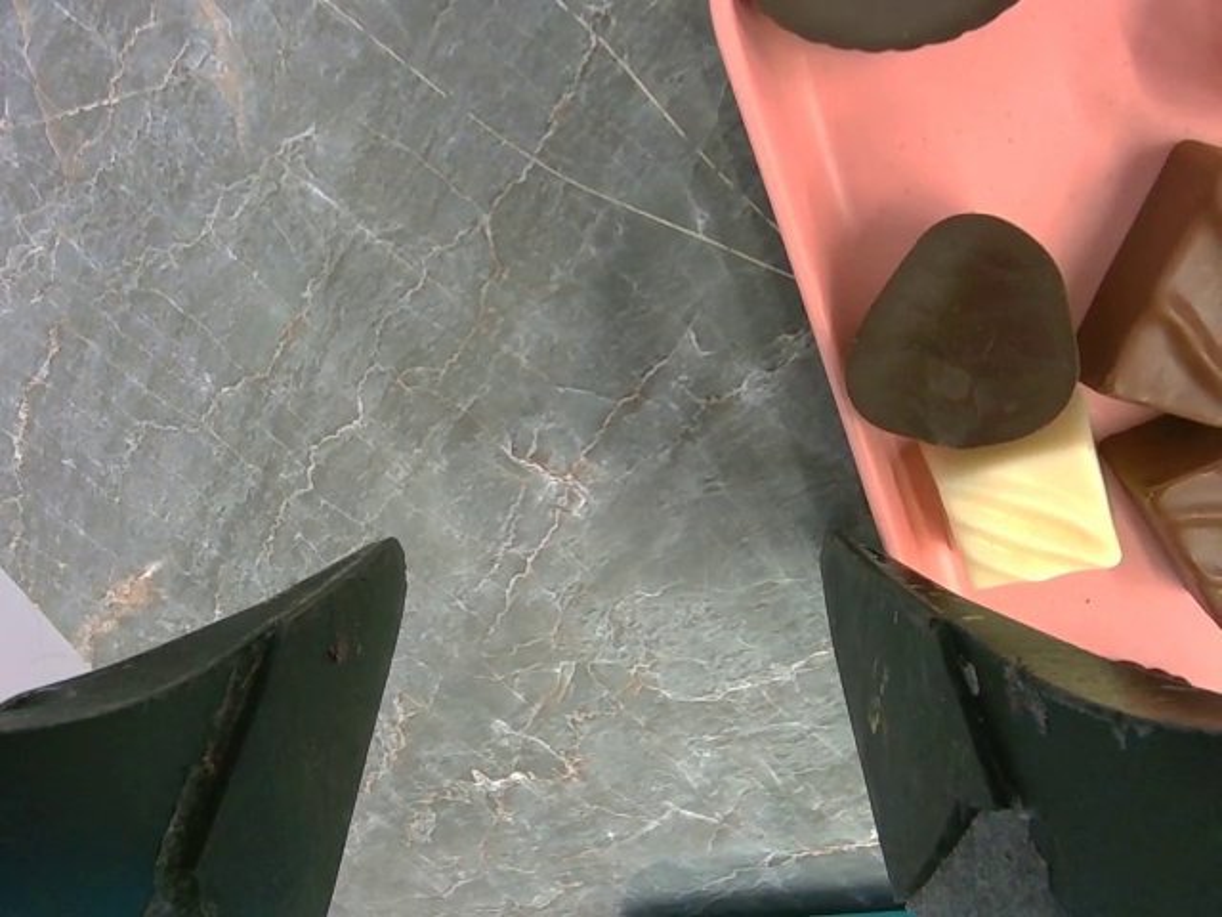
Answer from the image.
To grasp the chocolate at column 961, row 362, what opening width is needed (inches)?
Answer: 1.2 in
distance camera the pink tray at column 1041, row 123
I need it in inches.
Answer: 4.3 in
